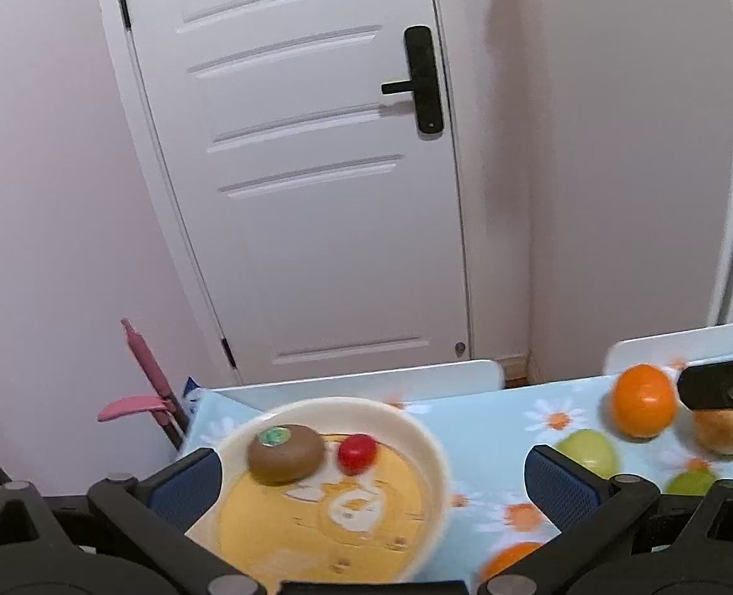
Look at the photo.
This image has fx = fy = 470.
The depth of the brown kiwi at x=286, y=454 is 0.34m.
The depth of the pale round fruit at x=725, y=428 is 0.27m.
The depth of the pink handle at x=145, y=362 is 0.52m.
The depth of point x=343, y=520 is 0.32m.
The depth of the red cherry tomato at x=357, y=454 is 0.35m.
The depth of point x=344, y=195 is 1.23m.
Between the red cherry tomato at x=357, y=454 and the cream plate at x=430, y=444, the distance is 0.06m.
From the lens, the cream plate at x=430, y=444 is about 0.33m away.
